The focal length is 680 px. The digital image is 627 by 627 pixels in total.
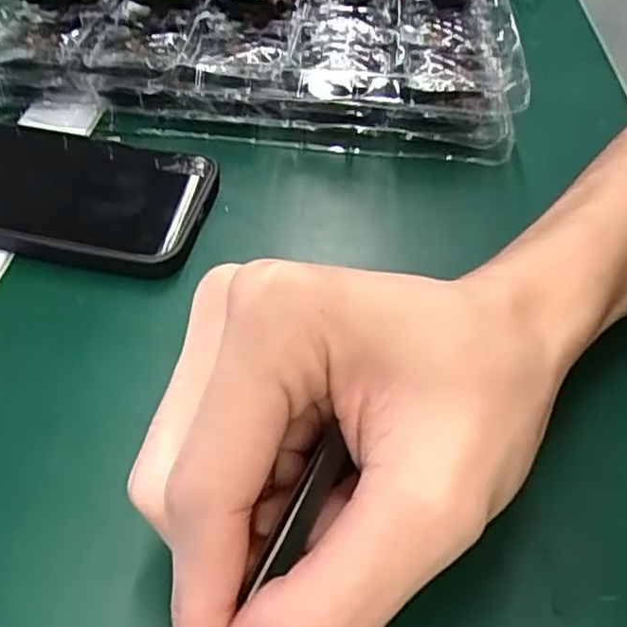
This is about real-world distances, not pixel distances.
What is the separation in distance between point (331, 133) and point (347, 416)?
21.3 cm

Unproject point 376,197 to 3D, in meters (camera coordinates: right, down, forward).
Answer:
(0.030, -0.056, 0.324)

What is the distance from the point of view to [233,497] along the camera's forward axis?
5.82 inches

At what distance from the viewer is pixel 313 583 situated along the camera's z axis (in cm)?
14.6

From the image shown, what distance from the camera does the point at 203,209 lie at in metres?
0.30

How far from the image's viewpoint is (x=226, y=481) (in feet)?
0.48

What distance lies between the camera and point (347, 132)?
0.34m

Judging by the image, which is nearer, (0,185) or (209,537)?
(209,537)

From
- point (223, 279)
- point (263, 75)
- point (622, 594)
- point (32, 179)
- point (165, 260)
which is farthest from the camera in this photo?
point (263, 75)

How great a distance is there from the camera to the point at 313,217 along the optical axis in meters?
0.31

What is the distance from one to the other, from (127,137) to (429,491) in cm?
27.0

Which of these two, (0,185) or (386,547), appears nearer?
(386,547)

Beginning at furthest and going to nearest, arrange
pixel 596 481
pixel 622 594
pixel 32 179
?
pixel 32 179 > pixel 596 481 > pixel 622 594

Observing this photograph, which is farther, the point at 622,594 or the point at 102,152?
the point at 102,152

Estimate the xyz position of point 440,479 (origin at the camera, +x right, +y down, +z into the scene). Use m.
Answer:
(0.028, 0.036, 0.149)

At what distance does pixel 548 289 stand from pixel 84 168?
8.46 inches

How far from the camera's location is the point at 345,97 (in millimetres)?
316

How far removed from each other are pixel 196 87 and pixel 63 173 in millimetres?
81

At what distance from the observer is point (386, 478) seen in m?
0.15

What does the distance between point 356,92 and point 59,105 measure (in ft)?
0.51

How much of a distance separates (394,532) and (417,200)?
0.683 feet

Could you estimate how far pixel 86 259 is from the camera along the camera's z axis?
27.2 centimetres

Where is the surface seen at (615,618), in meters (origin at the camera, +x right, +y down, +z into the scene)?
(0.083, 0.084, 0.195)
